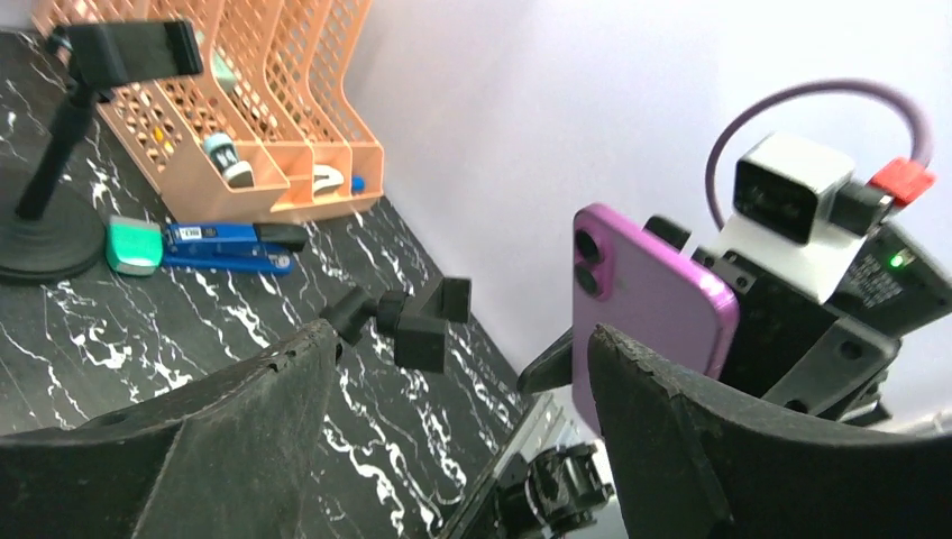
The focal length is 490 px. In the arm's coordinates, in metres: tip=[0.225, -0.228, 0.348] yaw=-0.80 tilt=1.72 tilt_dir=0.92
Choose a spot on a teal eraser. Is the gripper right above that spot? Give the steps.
Teal eraser: at (134, 244)
Spot straight below the gripper: below the image
Error right in the image ≈ -0.115 m
Error up in the image ≈ 0.259 m
Image right, in the arm's axes = (cos(yaw), sin(yaw)) = (cos(-0.80), sin(-0.80)) = (0.697, -0.717)
Image up, in the arm's axes = (-sin(yaw), cos(yaw)) = (0.717, 0.697)
Move = error right × image right + error up × image up = -0.115 × (0.697, -0.717) + 0.259 × (0.717, 0.697) = (0.106, 0.263) m
Target = tip + move = (0.225, -0.228) + (0.106, 0.263) = (0.331, 0.035) m
Distance to move = √(0.106² + 0.263²) = 0.284 m
Lined up (within 0.02 m)? 0.284 ≥ 0.02, so no
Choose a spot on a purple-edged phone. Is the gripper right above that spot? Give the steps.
Purple-edged phone: at (646, 291)
Spot straight below the gripper: below the image
Error right in the image ≈ 0.048 m
Error up in the image ≈ 0.022 m
Image right, in the arm's axes = (cos(yaw), sin(yaw)) = (cos(-0.80), sin(-0.80)) = (0.697, -0.717)
Image up, in the arm's axes = (-sin(yaw), cos(yaw)) = (0.717, 0.697)
Move = error right × image right + error up × image up = 0.048 × (0.697, -0.717) + 0.022 × (0.717, 0.697) = (0.049, -0.019) m
Target = tip + move = (0.225, -0.228) + (0.049, -0.019) = (0.274, -0.247) m
Distance to move = √(0.049² + (-0.019)²) = 0.053 m
Lined up (within 0.02 m)? 0.053 ≥ 0.02, so no
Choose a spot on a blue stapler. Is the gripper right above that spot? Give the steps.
Blue stapler: at (207, 246)
Spot straight below the gripper: below the image
Error right in the image ≈ -0.064 m
Error up in the image ≈ 0.298 m
Image right, in the arm's axes = (cos(yaw), sin(yaw)) = (cos(-0.80), sin(-0.80)) = (0.697, -0.717)
Image up, in the arm's axes = (-sin(yaw), cos(yaw)) = (0.717, 0.697)
Move = error right × image right + error up × image up = -0.064 × (0.697, -0.717) + 0.298 × (0.717, 0.697) = (0.169, 0.254) m
Target = tip + move = (0.225, -0.228) + (0.169, 0.254) = (0.394, 0.026) m
Distance to move = √(0.169² + 0.254²) = 0.305 m
Lined up (within 0.02 m)? 0.305 ≥ 0.02, so no
